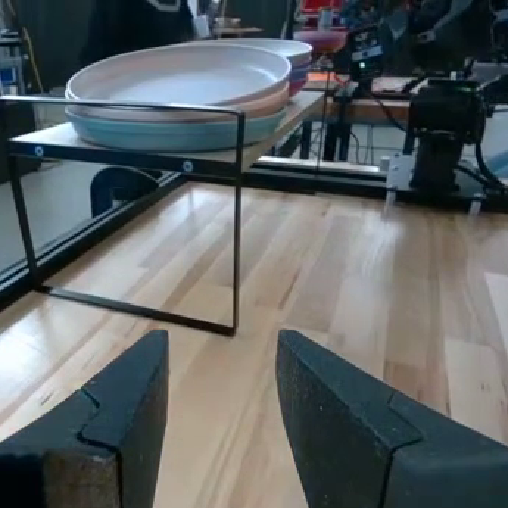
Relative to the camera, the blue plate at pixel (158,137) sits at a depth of 335 millimeters.
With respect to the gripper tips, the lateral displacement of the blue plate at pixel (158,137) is 30 millimeters left.
